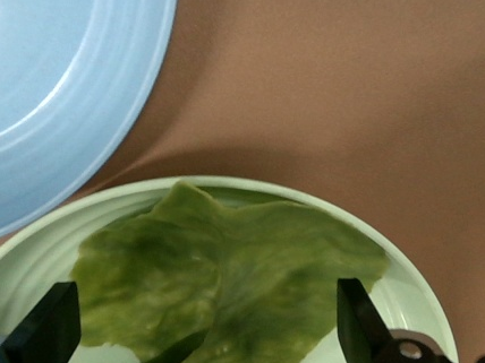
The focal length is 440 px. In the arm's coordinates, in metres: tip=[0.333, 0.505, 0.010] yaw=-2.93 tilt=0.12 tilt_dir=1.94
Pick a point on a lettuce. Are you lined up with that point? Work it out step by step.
Lettuce: at (224, 288)
Where the gripper would land: (209, 279)
Gap right in the picture ≈ 0.006 m
Gap up in the picture ≈ -0.004 m
Picture right, in the arm's axes = (cos(yaw), sin(yaw)) = (cos(-2.93), sin(-2.93)) = (-0.978, -0.210)
Picture up, in the arm's axes = (-sin(yaw), cos(yaw)) = (0.210, -0.978)
Move = gap right × picture right + gap up × picture up = 0.006 × (-0.978, -0.210) + (-0.004) × (0.210, -0.978) = (-0.007, 0.003) m
Target = tip + move = (0.333, 0.505) + (-0.007, 0.003) = (0.326, 0.508) m
Length of the move = √((-0.007)² + 0.003²) = 0.008 m
Lined up (within 0.02 m)? 0.008 < 0.02, so yes
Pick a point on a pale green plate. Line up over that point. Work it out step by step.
Pale green plate: at (406, 266)
Where the gripper would land: (209, 279)
Gap right in the picture ≈ 0.069 m
Gap up in the picture ≈ 0.013 m
Picture right, in the arm's axes = (cos(yaw), sin(yaw)) = (cos(-2.93), sin(-2.93)) = (-0.978, -0.210)
Picture up, in the arm's axes = (-sin(yaw), cos(yaw)) = (0.210, -0.978)
Move = gap right × picture right + gap up × picture up = 0.069 × (-0.978, -0.210) + 0.013 × (0.210, -0.978) = (-0.065, -0.027) m
Target = tip + move = (0.333, 0.505) + (-0.065, -0.027) = (0.268, 0.478) m
Length of the move = √((-0.065)² + (-0.027)²) = 0.070 m
Lined up already (within 0.02 m)? 0.070 ≥ 0.02, so no
